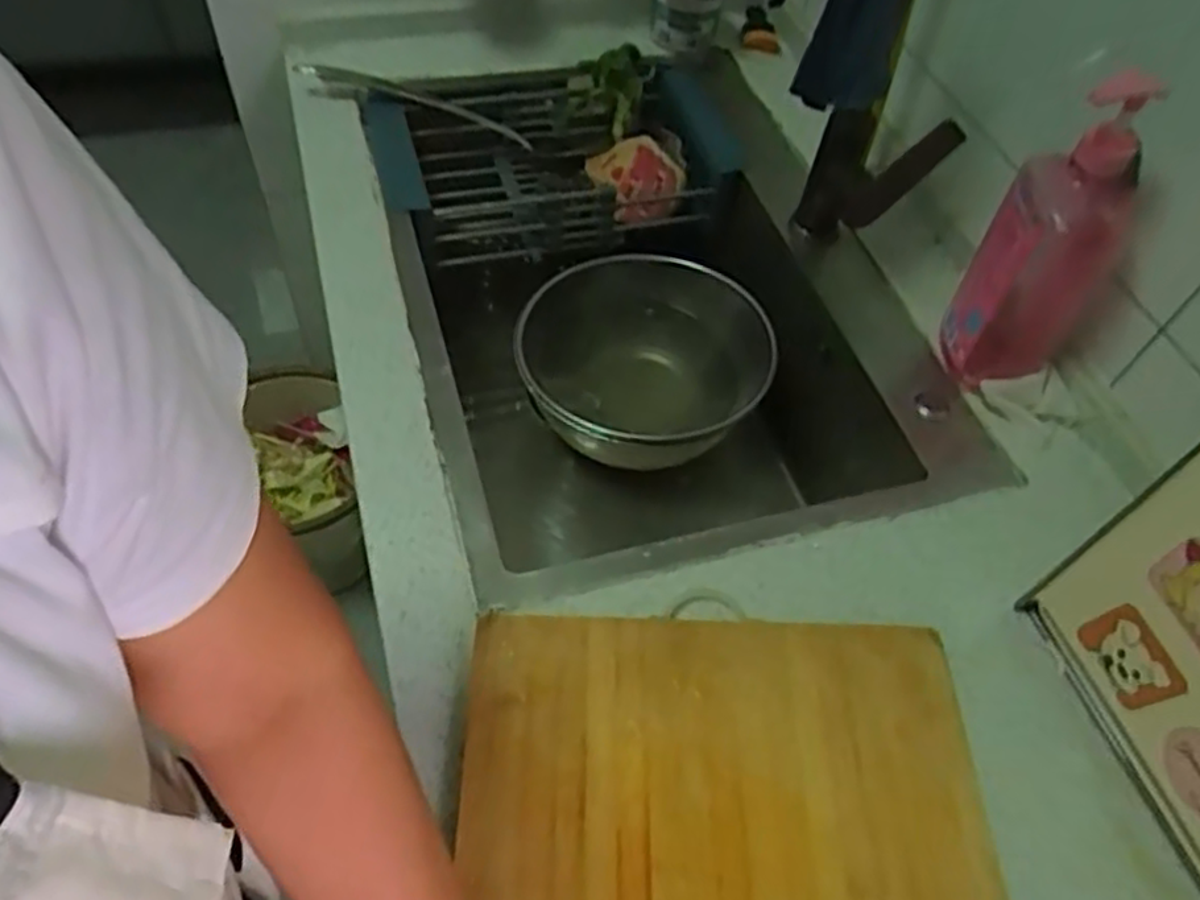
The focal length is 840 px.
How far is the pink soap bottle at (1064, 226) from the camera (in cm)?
64.8
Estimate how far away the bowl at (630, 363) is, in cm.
88.6
